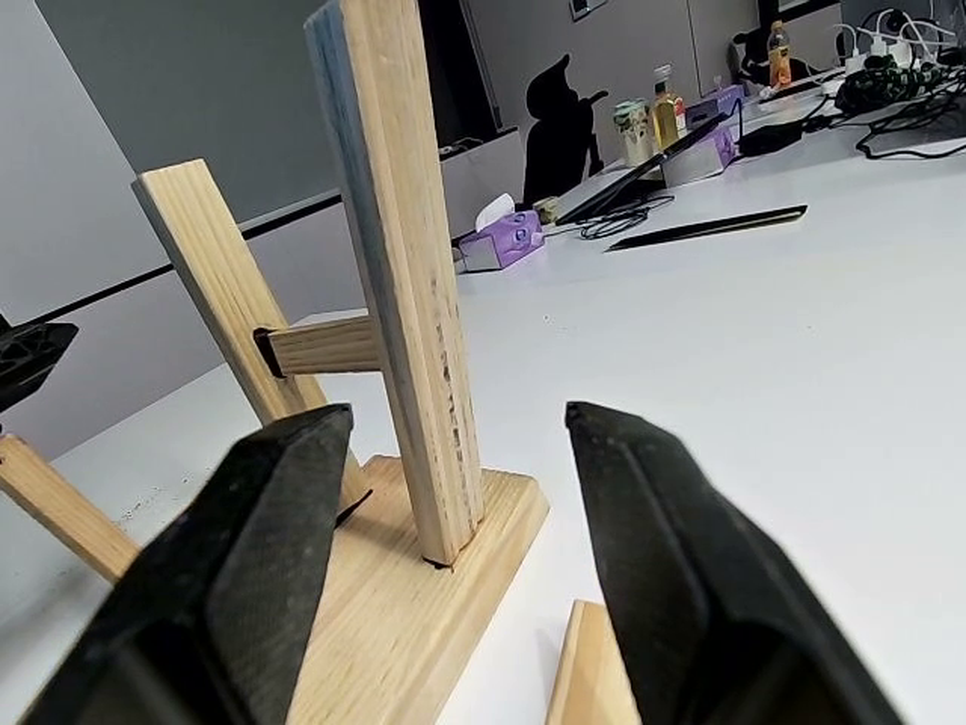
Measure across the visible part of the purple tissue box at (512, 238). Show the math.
True size ≈ 13.9 cm
Opposite edges: (466, 262), (540, 225)
Size in pixels = √((540 − 466)² + (262 − 225)²) = 83 px
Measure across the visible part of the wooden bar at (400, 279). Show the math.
True size ≈ 3.5 cm
Opposite edges: (364, 286), (453, 271)
Size in pixels = √((453 − 364)² + (286 − 271)²) = 90 px
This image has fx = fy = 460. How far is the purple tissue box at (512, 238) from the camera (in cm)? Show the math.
Depth = focal length × true size / size in pixels = 460 × 13.9 / 83 = 77.0 cm
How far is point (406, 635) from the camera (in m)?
0.192
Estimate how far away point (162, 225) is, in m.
0.228
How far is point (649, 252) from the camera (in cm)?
56.5
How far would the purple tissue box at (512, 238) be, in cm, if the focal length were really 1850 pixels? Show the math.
Depth = focal length × true size / size in pixels = 1850 × 13.9 / 83 = 309.8 cm
